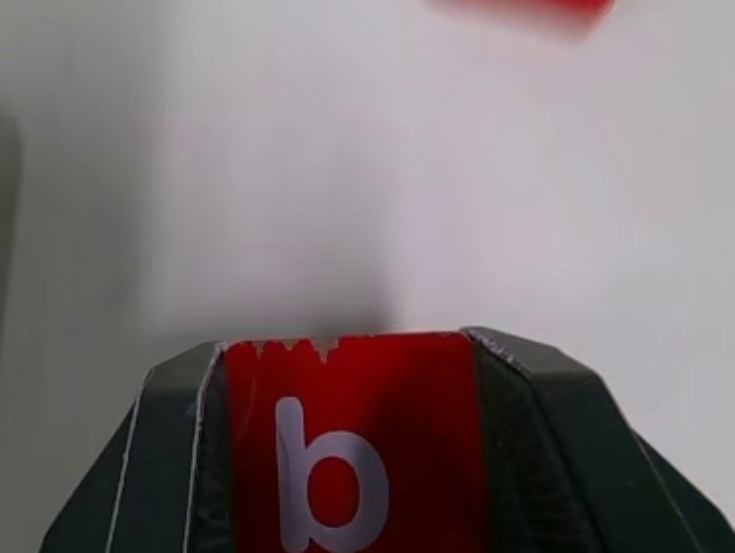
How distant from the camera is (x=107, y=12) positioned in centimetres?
13.7

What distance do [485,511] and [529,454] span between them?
0.059 ft

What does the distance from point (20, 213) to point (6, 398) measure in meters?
0.03

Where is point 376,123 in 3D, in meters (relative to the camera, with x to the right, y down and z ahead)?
(0.001, -0.027, 0.141)

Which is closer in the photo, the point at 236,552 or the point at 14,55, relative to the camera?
the point at 236,552

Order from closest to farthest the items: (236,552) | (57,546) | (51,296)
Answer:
1. (57,546)
2. (236,552)
3. (51,296)

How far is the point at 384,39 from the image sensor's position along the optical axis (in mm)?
146

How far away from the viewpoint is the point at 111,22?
136mm

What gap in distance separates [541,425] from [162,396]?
0.04m

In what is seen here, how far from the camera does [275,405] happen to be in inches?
3.59

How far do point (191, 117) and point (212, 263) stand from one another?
0.088ft

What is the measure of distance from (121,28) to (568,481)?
0.366 ft

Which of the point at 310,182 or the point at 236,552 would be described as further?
the point at 310,182

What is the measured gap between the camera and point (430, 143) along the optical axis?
142 mm

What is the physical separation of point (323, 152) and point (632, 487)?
8.7 centimetres

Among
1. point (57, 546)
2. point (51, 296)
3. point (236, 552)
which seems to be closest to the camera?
point (57, 546)

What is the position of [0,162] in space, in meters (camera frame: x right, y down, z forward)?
(-0.061, -0.019, 0.123)

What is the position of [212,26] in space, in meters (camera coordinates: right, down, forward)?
(-0.028, -0.045, 0.140)

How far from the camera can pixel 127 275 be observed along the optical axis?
12.4 cm

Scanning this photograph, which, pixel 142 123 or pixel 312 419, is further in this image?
pixel 142 123

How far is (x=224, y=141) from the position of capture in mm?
135

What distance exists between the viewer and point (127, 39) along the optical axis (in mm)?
136

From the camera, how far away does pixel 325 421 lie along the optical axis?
91 mm
